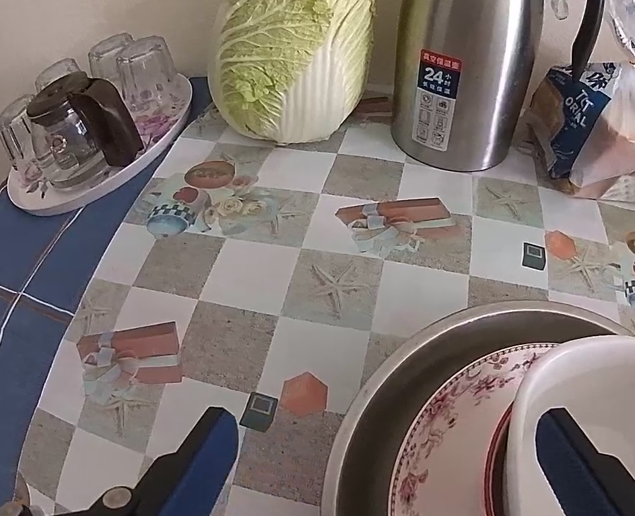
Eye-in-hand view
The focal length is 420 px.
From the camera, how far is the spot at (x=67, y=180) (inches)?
about 15.4 in

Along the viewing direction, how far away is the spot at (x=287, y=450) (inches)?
about 9.2 in

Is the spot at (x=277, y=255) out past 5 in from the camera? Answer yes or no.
yes

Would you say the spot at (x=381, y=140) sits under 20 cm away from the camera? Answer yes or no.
no

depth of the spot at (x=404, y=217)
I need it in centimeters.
about 33.7 cm

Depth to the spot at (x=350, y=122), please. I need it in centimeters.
about 43.0 cm

